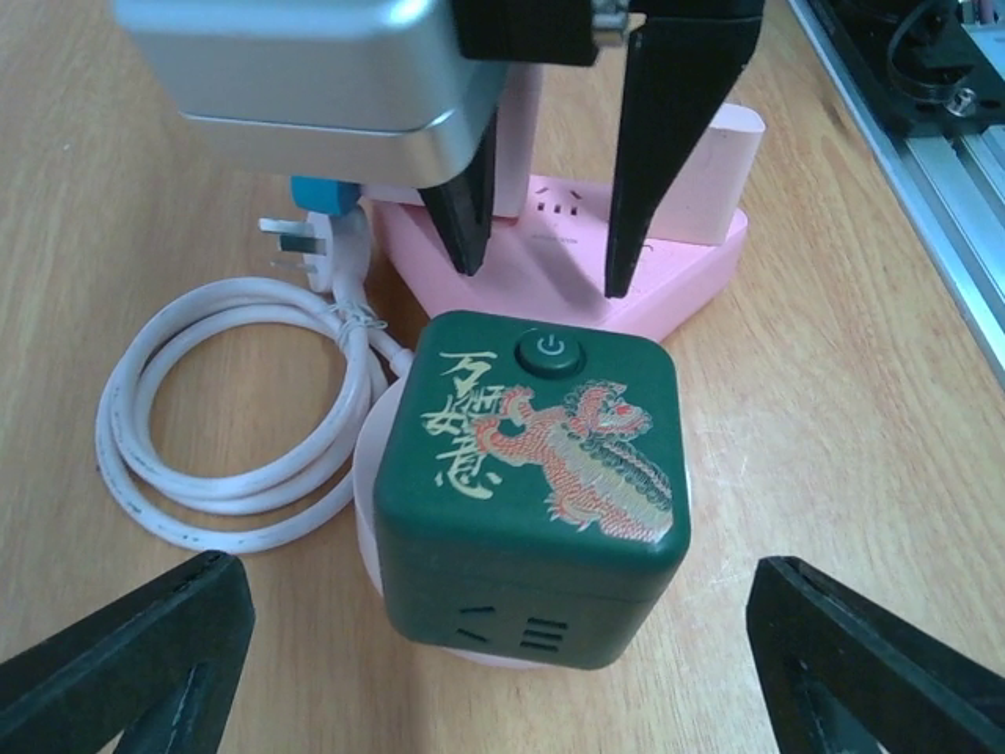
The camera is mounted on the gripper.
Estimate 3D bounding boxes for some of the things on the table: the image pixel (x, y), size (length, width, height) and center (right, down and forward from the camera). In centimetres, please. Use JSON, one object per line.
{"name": "green cube power strip", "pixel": [531, 484], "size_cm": [6.4, 5.4, 11.0], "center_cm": [0.4, 3.8, 15.9]}

